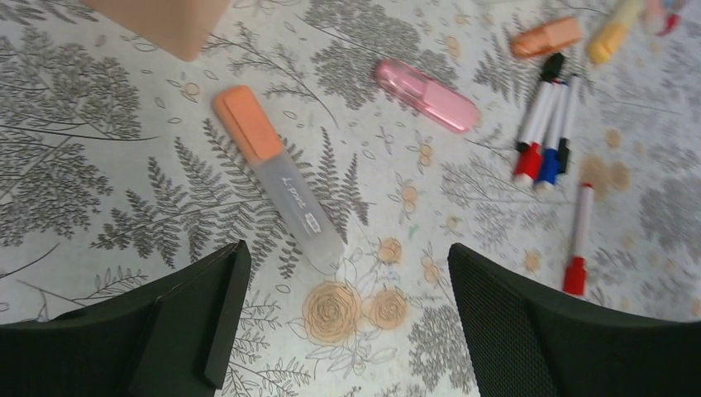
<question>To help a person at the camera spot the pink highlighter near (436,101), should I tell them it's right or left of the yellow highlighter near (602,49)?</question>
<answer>left</answer>
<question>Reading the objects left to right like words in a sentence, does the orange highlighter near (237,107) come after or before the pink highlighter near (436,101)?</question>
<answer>before</answer>
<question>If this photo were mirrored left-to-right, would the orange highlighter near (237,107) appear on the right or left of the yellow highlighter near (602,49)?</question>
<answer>right</answer>
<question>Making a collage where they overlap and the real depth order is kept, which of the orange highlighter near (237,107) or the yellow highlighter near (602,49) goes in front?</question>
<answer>the orange highlighter</answer>
